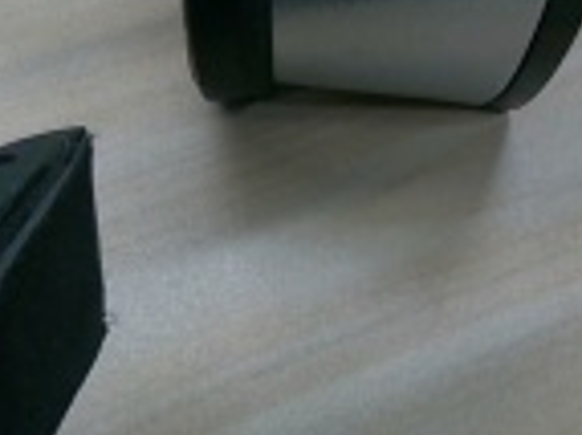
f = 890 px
1. Compute the depth of the spot at (522, 91) in camera coordinates. I need it in cm. Round it. Digits only.
13
2. The spot at (115, 327) — depth in cm? Round it. Digits only.
13
3. the depth at the spot at (160, 128) in cm? Round it. Digits only.
15
4. Depth-wise, how much farther is the spot at (319, 164) than the spot at (6, 323) in cm? Round it. Digits only.
7
5. The spot at (115, 327) from the spot at (221, 42), distance in cm? Round it. Digits only.
4
6. Could you estimate how far the spot at (221, 42) is from the camera in cm? Round it. Digits only.
11
7. Looking at this photo, what's the depth of the spot at (22, 152) in cm? Round it. Digits only.
9
